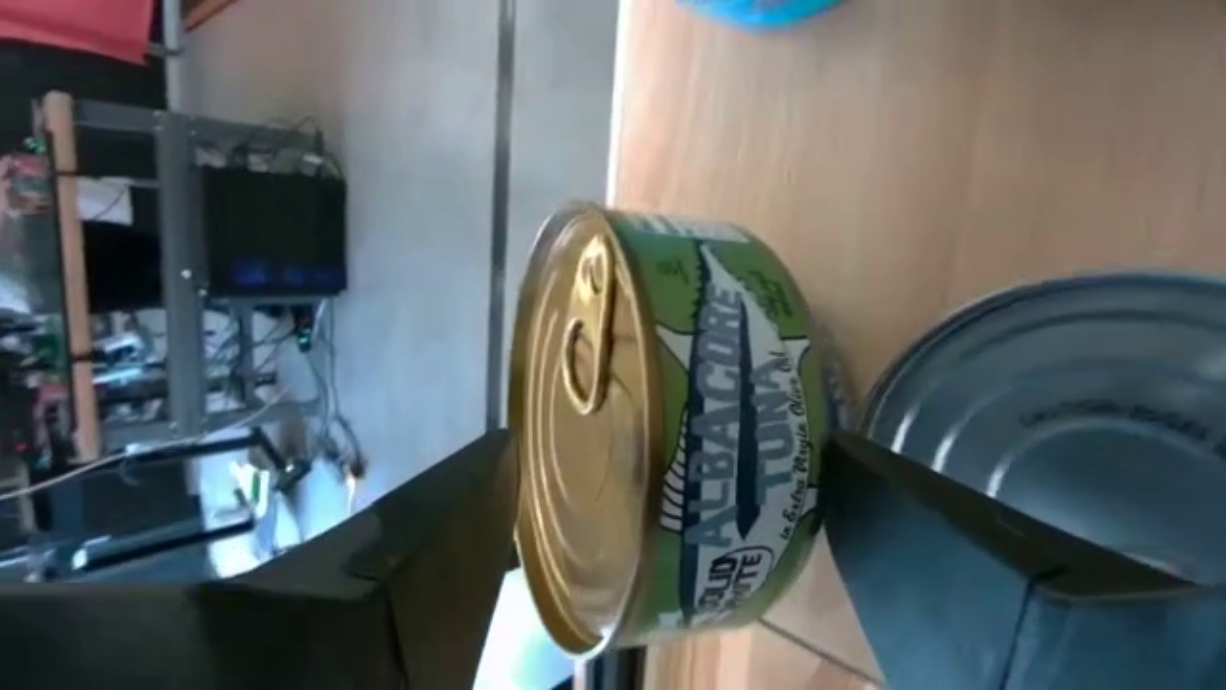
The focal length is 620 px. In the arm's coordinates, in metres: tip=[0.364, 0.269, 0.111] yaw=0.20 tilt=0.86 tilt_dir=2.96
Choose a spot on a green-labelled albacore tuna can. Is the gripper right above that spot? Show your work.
Green-labelled albacore tuna can: pixel (661, 451)
Going straight down, the gripper lands at: (674, 459)
Gap right in the image ≈ 0.014 m (measured parallel to the ground, though from here the point appears left of the landing spot)
Gap up in the image ≈ 0.006 m
Image right, in the arm's axes = (cos(yaw), sin(yaw)) = (cos(0.20), sin(0.20)) = (0.980, 0.199)
Image up, in the arm's axes = (-sin(yaw), cos(yaw)) = (-0.199, 0.980)
Move = gap right × image right + gap up × image up = 0.014 × (0.980, 0.199) + 0.006 × (-0.199, 0.980) = (0.013, 0.009) m
New position = tip + move = (0.364, 0.269) + (0.013, 0.009) = (0.377, 0.278) m
Distance to move = √(0.013² + 0.009²) = 0.016 m
Lined up (within 0.02 m)? 0.016 < 0.02, so yes
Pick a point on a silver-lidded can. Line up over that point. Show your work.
Silver-lidded can: pixel (1073, 441)
Going straight down, the gripper lands at: (674, 459)
Gap right in the image ≈ 0.050 m
Gap up in the image ≈ 0.004 m
Image right, in the arm's axes = (cos(yaw), sin(yaw)) = (cos(0.20), sin(0.20)) = (0.980, 0.199)
Image up, in the arm's axes = (-sin(yaw), cos(yaw)) = (-0.199, 0.980)
Move = gap right × image right + gap up × image up = 0.050 × (0.980, 0.199) + 0.004 × (-0.199, 0.980) = (0.048, 0.014) m
New position = tip + move = (0.364, 0.269) + (0.048, 0.014) = (0.412, 0.283) m
Distance to move = √(0.048² + 0.014²) = 0.050 m
Lined up already (within 0.02 m)? 0.050 ≥ 0.02, so no
